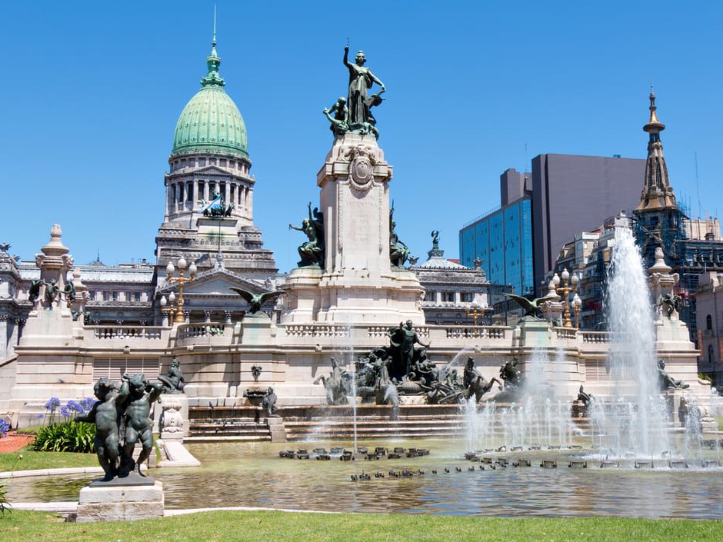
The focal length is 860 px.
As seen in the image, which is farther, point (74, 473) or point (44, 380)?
point (44, 380)

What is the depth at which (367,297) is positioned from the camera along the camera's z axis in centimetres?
4279

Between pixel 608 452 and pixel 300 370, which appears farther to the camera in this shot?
pixel 300 370

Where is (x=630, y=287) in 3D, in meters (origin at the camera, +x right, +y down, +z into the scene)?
(13.62, 0.82, 43.07)

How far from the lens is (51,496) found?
1561cm

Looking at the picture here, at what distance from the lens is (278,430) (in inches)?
1176

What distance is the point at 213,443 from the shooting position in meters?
28.6

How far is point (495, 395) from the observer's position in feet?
123

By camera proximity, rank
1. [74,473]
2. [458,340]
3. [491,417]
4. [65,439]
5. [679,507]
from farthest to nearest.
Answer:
[458,340], [491,417], [65,439], [74,473], [679,507]

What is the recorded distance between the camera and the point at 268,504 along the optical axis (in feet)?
47.0

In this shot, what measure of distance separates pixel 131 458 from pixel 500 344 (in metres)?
29.7

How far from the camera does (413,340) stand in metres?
35.9

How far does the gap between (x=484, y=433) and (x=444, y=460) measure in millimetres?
8964

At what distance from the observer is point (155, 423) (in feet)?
106

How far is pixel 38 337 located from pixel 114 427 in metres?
30.3

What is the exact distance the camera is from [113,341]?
138ft

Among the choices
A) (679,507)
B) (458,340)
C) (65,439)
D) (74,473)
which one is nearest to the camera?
(679,507)

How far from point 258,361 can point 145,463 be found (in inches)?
699

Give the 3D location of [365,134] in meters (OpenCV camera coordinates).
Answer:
(0.23, -7.25, 45.70)

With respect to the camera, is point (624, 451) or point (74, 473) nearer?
point (74, 473)

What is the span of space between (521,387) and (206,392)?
45.4 ft

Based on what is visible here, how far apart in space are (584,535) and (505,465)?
33.6 feet

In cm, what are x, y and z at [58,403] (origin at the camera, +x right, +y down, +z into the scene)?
(-1236, 540, 3581)
